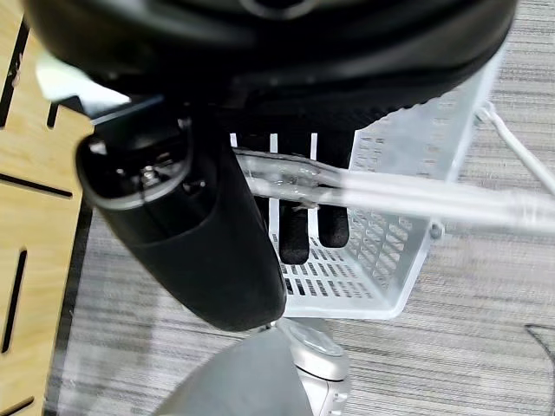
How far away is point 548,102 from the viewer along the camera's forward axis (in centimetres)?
60.1

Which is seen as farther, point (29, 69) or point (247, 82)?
point (29, 69)

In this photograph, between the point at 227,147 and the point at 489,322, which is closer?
the point at 227,147

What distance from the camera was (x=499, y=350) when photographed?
0.55 m

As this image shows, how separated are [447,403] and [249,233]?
72.5cm

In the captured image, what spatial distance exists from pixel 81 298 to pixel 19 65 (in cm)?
52.3

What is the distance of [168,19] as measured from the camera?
0.129 feet

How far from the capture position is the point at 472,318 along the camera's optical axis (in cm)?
56.5

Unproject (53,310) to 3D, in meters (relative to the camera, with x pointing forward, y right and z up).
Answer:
(0.548, -0.470, -0.199)

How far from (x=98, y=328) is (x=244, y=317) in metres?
0.76

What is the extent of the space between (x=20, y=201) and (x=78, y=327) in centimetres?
36.1

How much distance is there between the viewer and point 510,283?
0.56 meters

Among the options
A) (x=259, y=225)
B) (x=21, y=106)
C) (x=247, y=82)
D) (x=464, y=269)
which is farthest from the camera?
(x=464, y=269)

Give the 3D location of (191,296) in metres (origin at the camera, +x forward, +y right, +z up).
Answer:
(0.070, -0.023, -0.022)

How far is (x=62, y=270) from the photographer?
1.857ft

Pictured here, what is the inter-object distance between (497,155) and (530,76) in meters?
0.22

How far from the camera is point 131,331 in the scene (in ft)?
2.11

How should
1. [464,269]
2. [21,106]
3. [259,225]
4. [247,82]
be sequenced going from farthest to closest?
1. [464,269]
2. [21,106]
3. [259,225]
4. [247,82]

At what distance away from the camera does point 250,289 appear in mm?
75

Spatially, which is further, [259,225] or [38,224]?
[38,224]

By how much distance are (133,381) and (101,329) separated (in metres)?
0.15

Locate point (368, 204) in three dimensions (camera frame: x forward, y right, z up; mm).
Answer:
(101, 36, 5)

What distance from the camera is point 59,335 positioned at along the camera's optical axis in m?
0.66
